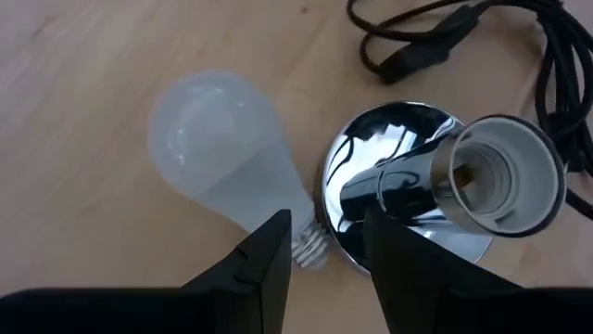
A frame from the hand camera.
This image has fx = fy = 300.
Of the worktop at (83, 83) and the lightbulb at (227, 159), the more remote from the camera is the worktop.
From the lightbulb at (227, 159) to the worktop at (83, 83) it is 0.105 meters.
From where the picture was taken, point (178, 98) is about 0.123 meters away.
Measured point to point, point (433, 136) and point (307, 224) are 0.086 meters apart.
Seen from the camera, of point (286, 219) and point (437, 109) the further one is point (437, 109).
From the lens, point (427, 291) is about 0.062 meters away.
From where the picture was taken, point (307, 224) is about 0.146 meters away.
